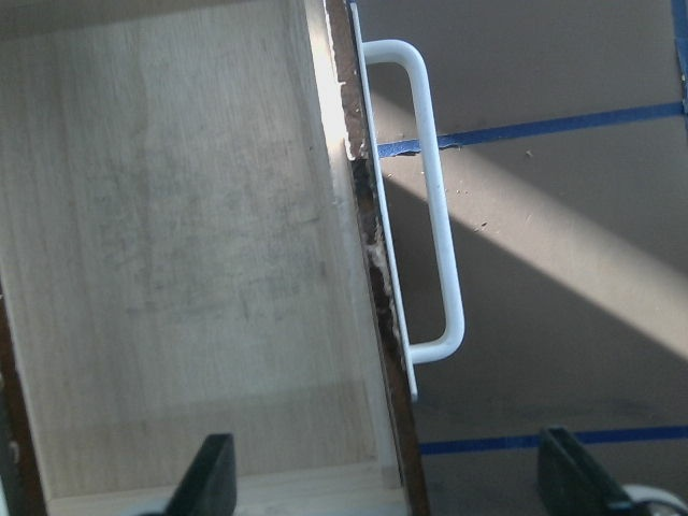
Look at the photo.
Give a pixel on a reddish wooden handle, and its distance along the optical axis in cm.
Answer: This photo doesn't show any reddish wooden handle.
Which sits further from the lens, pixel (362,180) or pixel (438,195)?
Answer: pixel (438,195)
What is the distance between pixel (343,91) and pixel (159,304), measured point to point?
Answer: approx. 17.0 cm
